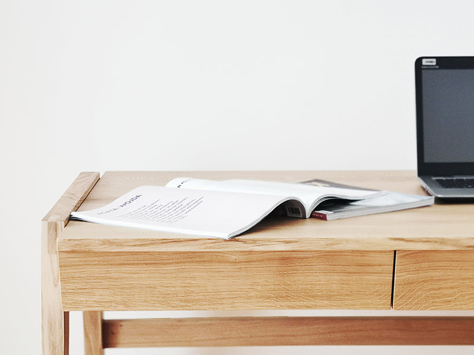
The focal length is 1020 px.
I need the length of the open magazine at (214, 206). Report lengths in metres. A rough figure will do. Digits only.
0.4
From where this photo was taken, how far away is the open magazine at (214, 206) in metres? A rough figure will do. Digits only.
1.4
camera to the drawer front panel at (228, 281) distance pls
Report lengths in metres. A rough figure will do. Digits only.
1.3
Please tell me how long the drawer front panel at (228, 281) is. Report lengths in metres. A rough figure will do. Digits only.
0.4
